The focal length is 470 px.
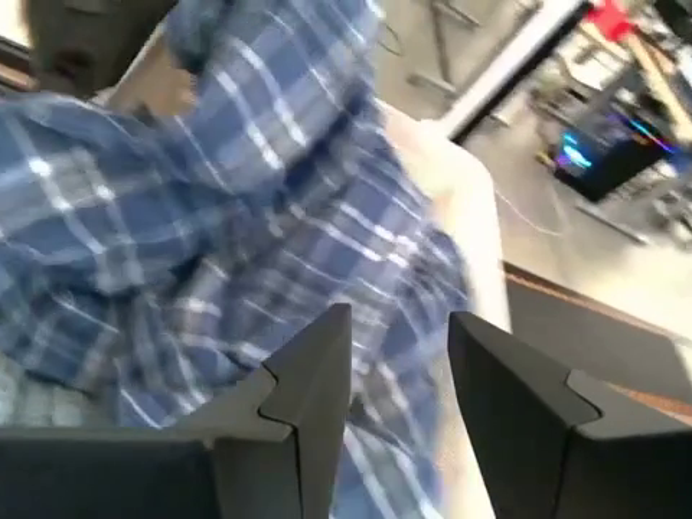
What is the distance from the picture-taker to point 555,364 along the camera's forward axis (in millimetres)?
77

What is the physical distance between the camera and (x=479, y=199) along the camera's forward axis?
41.4 cm

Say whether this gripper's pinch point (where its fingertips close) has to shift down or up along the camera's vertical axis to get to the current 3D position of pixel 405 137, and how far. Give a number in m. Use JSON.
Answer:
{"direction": "up", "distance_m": 0.125}

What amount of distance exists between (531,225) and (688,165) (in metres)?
1.012

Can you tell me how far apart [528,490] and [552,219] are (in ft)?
9.463

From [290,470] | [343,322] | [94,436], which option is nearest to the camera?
[94,436]

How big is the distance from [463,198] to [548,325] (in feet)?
6.373

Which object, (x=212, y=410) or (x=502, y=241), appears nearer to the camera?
(x=212, y=410)

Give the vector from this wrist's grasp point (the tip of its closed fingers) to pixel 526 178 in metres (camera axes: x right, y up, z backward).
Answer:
(1.076, 0.509, -2.703)

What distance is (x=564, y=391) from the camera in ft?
0.222

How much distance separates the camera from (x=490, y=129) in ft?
9.536

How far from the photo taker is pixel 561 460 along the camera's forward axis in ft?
0.202

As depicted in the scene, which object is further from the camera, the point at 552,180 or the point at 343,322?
the point at 552,180

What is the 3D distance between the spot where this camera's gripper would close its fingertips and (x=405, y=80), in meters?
2.723

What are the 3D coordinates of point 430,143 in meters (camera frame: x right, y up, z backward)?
(0.076, 0.105, -0.422)

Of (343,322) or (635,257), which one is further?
(635,257)

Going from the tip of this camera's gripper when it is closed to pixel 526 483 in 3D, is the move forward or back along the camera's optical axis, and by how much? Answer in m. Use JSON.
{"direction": "back", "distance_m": 0.038}

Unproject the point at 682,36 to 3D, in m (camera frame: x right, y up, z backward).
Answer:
(2.130, 1.410, -2.931)

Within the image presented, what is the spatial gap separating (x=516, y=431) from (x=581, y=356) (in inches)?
92.88

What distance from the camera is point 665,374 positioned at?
8.019 ft

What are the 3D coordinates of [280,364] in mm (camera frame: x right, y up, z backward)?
(-11, -17, -77)

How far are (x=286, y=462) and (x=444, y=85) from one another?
291.2cm

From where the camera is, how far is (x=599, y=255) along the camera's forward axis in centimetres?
274.8

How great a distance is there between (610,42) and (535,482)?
2692mm

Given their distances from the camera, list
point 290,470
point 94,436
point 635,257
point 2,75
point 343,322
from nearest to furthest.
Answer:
point 94,436 → point 290,470 → point 343,322 → point 2,75 → point 635,257

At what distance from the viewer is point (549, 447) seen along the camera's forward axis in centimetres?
6.4

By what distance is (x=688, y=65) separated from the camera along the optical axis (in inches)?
100.40
